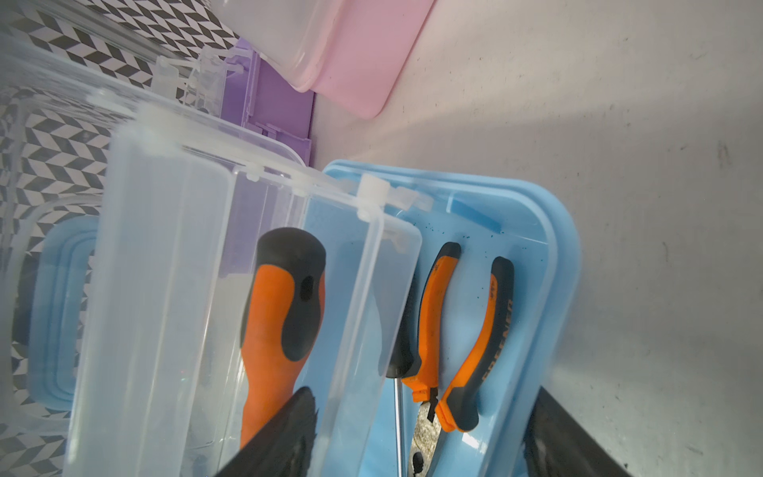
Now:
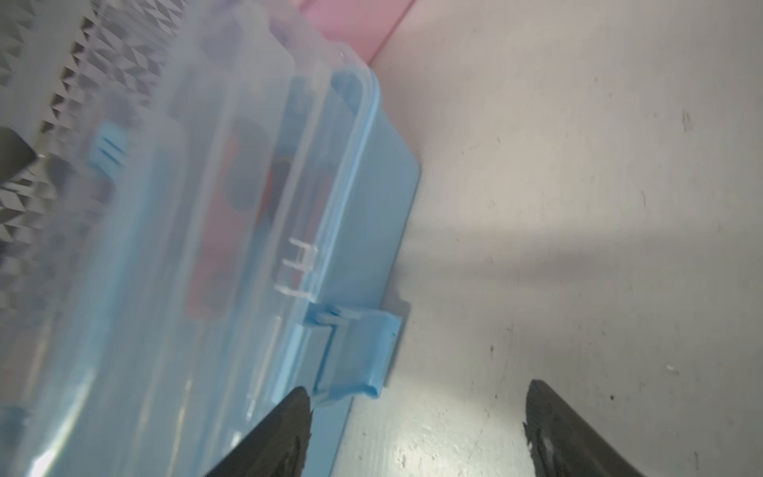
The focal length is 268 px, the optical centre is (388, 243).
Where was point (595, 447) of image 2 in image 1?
on the gripper
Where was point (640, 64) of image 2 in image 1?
[676, 69]
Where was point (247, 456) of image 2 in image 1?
on the gripper
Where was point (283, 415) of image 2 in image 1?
on the gripper
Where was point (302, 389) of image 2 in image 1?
on the gripper
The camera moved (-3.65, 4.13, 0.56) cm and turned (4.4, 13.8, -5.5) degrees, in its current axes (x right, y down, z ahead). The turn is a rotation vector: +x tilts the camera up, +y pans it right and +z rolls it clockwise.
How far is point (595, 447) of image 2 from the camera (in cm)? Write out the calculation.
Same point in image 1: it moves with the camera, so can't triangulate
Depth: about 6.3 cm
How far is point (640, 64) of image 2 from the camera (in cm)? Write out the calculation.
Same point in image 1: (676, 69)
Lens distortion: small, but non-square pixels can throw off triangulation
Depth: about 14.7 cm
